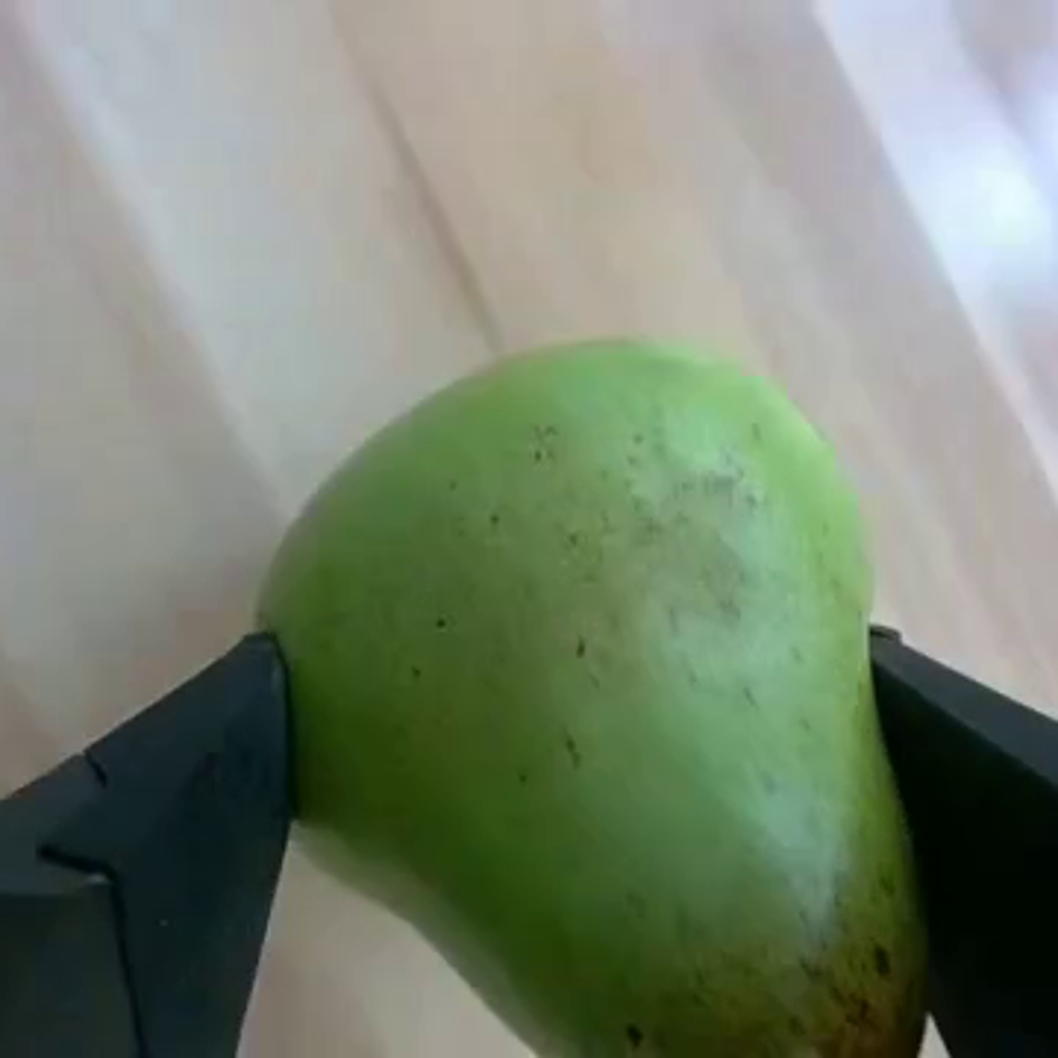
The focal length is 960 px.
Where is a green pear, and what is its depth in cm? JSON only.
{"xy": [568, 601], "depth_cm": 8.1}
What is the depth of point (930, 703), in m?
0.087
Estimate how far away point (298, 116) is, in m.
0.149
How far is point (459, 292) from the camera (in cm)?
15.5
